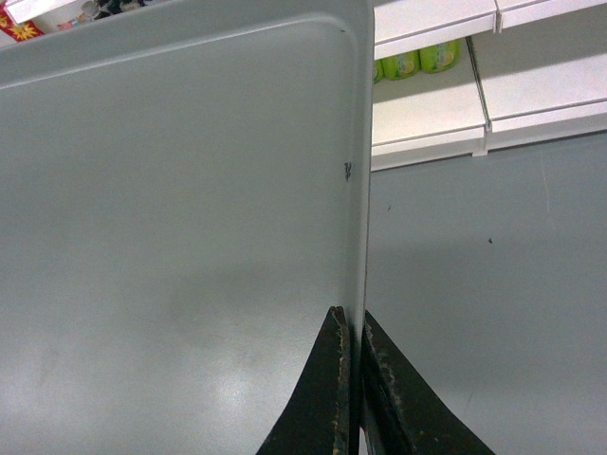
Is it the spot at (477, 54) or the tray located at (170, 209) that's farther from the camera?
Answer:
The spot at (477, 54).
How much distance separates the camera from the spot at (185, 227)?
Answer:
13.4 cm.
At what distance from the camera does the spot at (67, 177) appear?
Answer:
16.4 cm.
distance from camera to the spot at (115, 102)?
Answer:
17.6 cm.
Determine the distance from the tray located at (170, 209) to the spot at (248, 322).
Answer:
5.5 cm.
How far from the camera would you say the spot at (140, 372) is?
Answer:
11.7 cm.
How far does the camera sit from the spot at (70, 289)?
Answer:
13.8 cm.
